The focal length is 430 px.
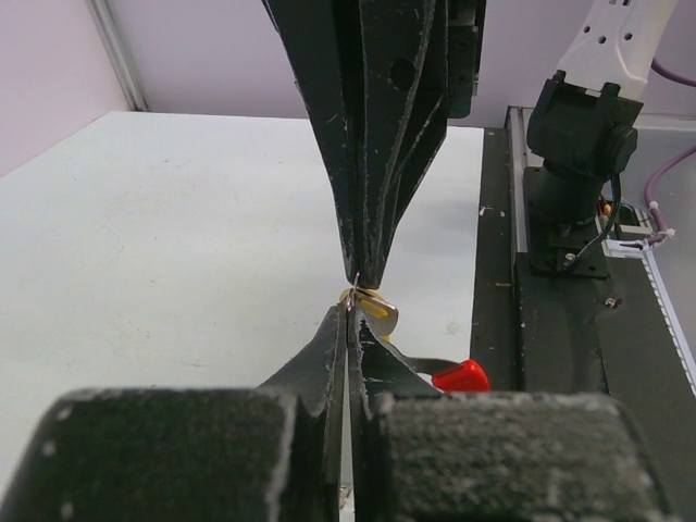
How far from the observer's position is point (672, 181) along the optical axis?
52.4cm

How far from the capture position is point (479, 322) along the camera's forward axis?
0.39 metres

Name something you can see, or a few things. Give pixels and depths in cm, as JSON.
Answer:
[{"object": "yellow-tagged key", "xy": [377, 306], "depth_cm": 16.7}]

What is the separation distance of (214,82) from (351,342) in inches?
32.63

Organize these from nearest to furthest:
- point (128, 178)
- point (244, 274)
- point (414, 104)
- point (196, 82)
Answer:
point (414, 104) → point (244, 274) → point (128, 178) → point (196, 82)

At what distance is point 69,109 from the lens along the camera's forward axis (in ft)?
2.38

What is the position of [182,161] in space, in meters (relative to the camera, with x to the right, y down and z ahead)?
(-0.256, -0.155, 0.638)

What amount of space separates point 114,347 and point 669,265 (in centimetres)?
53.1

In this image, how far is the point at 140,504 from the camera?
0.097 feet

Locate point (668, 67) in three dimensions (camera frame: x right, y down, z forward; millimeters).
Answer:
(457, -283, 607)

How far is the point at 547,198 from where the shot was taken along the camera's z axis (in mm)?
447

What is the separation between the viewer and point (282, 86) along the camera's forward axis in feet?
2.55

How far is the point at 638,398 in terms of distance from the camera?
0.31 meters

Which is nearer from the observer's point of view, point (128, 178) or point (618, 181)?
point (618, 181)

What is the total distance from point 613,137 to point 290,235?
0.33 m

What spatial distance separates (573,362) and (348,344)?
295mm

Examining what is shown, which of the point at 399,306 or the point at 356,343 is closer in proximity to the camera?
the point at 356,343

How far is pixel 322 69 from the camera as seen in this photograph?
0.419 feet
